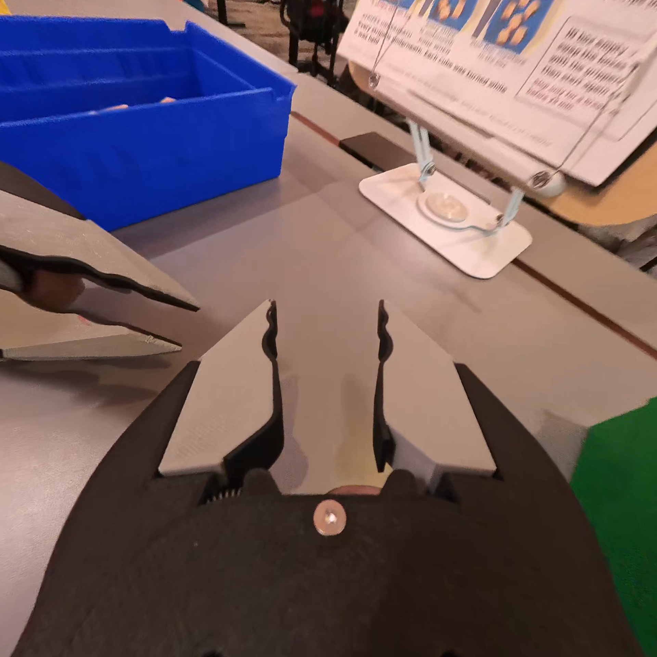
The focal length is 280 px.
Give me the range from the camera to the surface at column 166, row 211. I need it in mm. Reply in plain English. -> From the viewpoint of this photo, the surface at column 166, row 211 is 301 millimetres away.
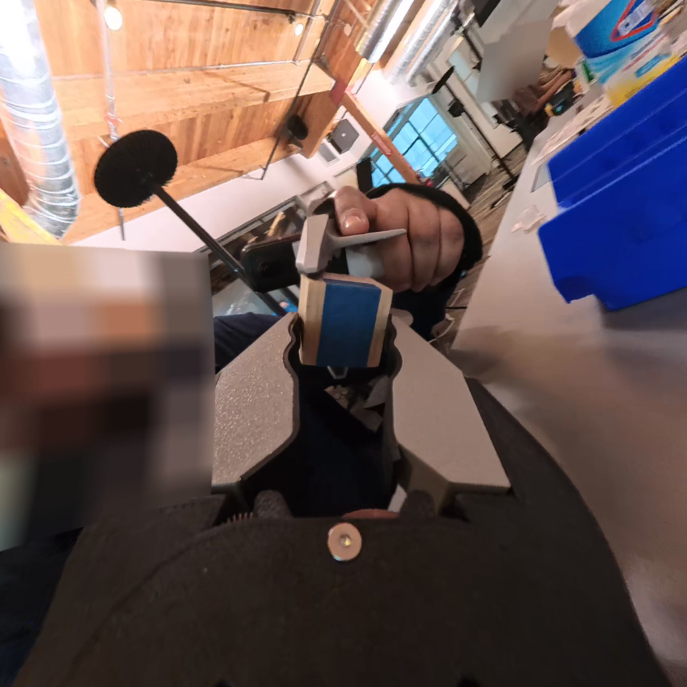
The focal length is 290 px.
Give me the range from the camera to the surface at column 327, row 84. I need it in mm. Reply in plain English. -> From the viewpoint of this photo, the surface at column 327, row 84 is 4224 millimetres away.
